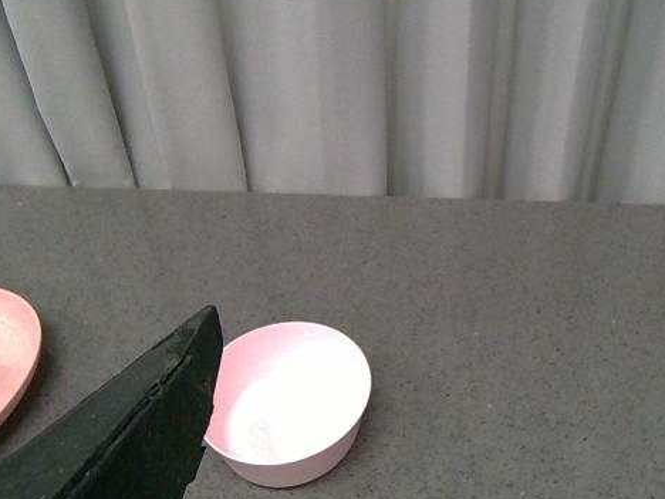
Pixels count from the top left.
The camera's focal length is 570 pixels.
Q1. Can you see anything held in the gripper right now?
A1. nothing visibly held

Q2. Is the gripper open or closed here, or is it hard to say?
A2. can't tell from this view

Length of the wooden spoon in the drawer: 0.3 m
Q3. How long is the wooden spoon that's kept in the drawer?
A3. 0.3 m

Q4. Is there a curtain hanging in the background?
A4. Yes, a curtain hangs across the back.

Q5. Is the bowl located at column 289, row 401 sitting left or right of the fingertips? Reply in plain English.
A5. Compared with the jaws, the bowl located at column 289, row 401 is off to the left.

